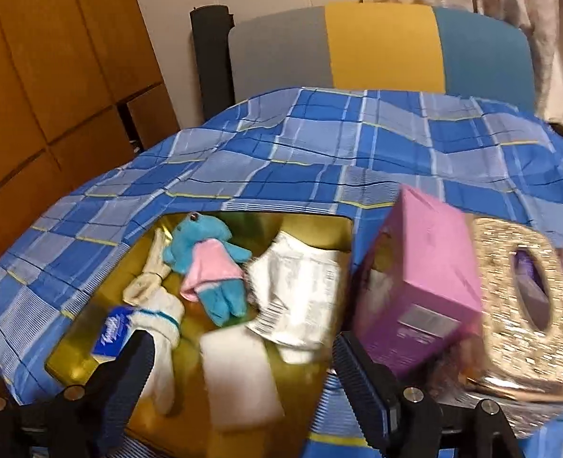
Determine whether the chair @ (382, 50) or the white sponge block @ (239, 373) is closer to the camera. white sponge block
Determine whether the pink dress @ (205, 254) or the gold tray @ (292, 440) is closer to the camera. gold tray
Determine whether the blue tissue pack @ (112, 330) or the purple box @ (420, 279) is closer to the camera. purple box
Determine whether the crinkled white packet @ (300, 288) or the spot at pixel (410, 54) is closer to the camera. crinkled white packet @ (300, 288)
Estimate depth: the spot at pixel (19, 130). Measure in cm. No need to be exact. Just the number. 63
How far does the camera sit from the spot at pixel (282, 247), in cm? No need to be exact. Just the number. 32
